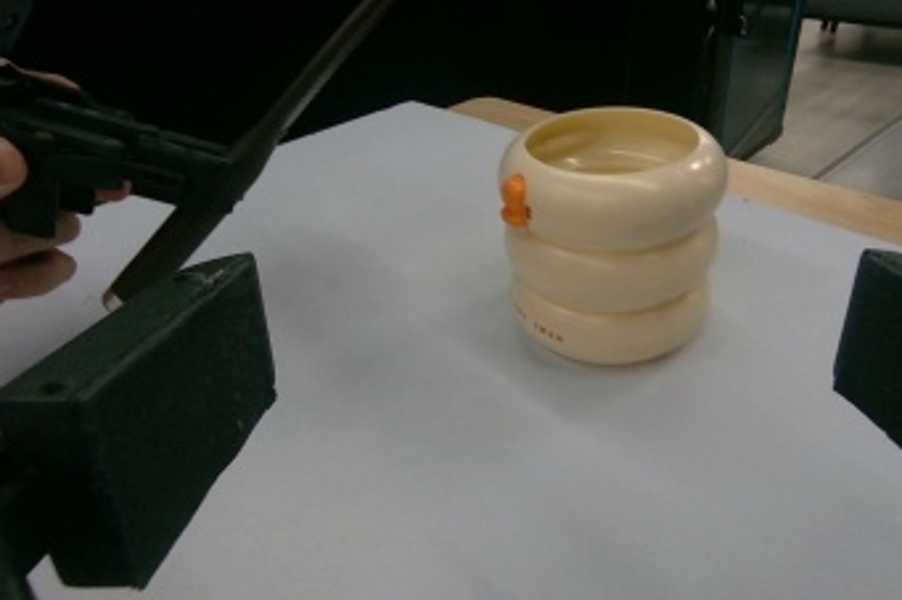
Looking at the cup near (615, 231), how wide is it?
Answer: Approximately 9.5 centimeters.
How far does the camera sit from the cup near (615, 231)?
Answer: The cup near (615, 231) sits about 23.1 centimeters away.
